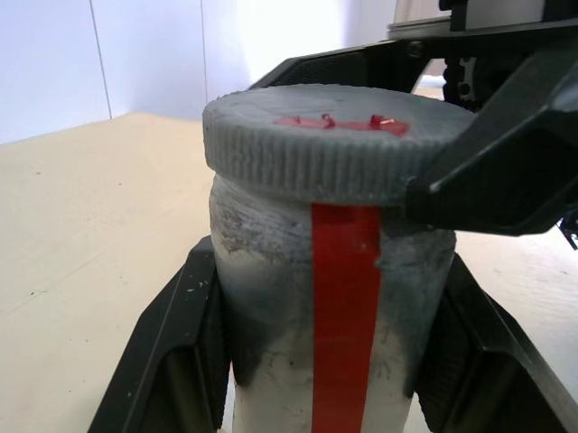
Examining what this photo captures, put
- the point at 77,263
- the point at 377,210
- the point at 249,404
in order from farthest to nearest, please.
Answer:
the point at 77,263
the point at 249,404
the point at 377,210

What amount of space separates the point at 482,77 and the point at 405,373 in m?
0.09

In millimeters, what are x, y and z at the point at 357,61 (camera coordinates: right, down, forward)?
(20, -46, 104)

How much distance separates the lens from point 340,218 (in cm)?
5.4

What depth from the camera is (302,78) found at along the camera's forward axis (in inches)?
3.79

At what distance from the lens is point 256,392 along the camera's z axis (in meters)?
0.07

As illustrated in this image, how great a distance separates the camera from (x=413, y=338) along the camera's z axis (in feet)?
0.21

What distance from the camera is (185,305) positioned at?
6.3 centimetres

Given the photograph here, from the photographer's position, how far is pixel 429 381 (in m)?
0.07

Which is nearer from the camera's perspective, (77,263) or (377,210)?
(377,210)

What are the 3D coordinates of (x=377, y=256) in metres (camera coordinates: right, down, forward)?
(0.014, 0.006, 0.055)

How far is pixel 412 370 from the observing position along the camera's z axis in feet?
0.22

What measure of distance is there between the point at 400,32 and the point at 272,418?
0.12 m

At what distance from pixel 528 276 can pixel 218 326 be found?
377mm

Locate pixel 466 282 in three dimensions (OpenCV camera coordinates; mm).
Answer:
(34, 13, 68)

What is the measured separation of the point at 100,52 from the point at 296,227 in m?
0.87

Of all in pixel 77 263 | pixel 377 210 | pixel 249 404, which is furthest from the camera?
pixel 77 263

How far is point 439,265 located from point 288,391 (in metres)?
0.04

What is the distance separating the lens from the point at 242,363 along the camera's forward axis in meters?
0.07

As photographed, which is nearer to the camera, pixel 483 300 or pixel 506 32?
pixel 483 300

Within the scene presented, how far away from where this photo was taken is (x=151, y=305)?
65 millimetres

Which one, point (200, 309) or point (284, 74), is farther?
point (284, 74)

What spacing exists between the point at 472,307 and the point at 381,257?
0.02 metres
